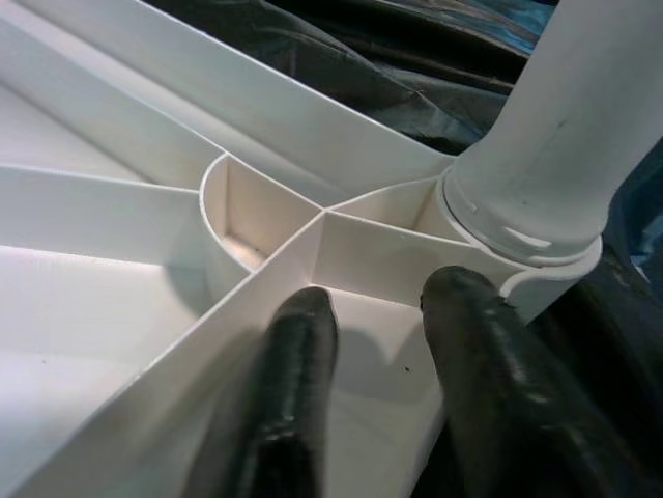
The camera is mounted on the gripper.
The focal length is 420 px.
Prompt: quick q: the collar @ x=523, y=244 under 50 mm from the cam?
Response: No

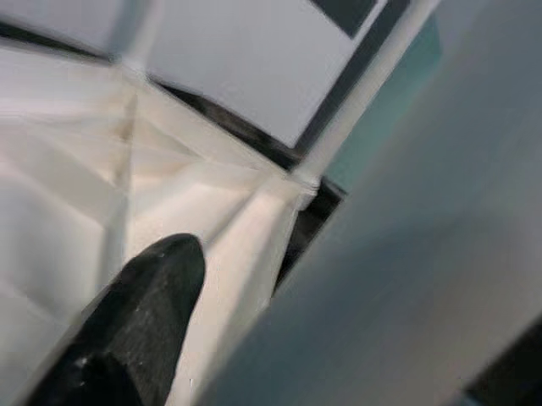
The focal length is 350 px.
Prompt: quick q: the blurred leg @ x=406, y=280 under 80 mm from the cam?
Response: Yes

